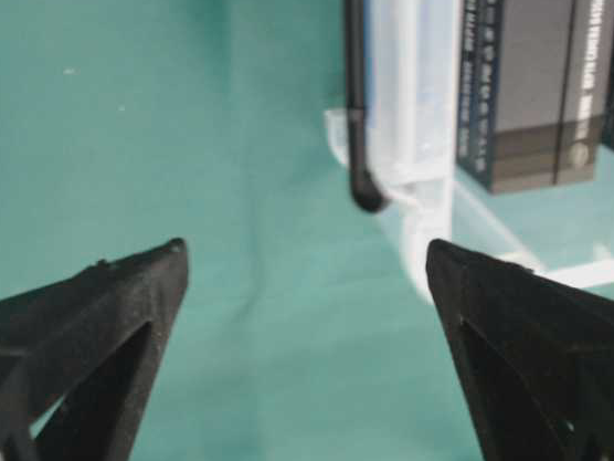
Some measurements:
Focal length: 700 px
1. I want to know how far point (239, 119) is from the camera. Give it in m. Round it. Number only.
0.39
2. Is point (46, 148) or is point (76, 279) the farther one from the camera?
point (46, 148)
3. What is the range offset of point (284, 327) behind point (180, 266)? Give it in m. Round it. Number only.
0.30
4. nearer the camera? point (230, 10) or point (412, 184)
point (412, 184)
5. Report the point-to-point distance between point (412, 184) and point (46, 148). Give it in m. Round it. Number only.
0.22
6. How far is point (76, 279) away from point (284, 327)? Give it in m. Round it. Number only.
0.34
